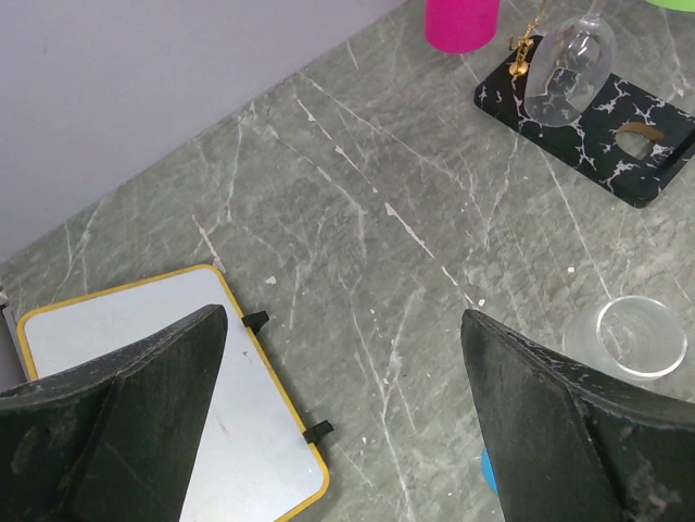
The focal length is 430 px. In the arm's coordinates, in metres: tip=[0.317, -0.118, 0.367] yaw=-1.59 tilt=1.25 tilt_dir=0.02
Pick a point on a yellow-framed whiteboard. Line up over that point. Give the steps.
Yellow-framed whiteboard: at (118, 309)
Going straight down, the gripper lands at: (392, 396)
Gap right in the image ≈ -0.290 m
Gap up in the image ≈ 0.083 m
Image right, in the arm's axes = (cos(yaw), sin(yaw)) = (cos(-1.59), sin(-1.59)) = (-0.019, -1.000)
Image up, in the arm's axes = (-sin(yaw), cos(yaw)) = (1.000, -0.019)
Move = gap right · image right + gap up · image up = -0.290 · (-0.019, -1.000) + 0.083 · (1.000, -0.019) = (0.089, 0.288) m
Goal = tip + move = (0.317, -0.118) + (0.089, 0.288) = (0.406, 0.170) m
Distance to move = √(0.089² + 0.288²) = 0.301 m
Lined up before moving (within 0.02 m)? 0.301 ≥ 0.02, so no
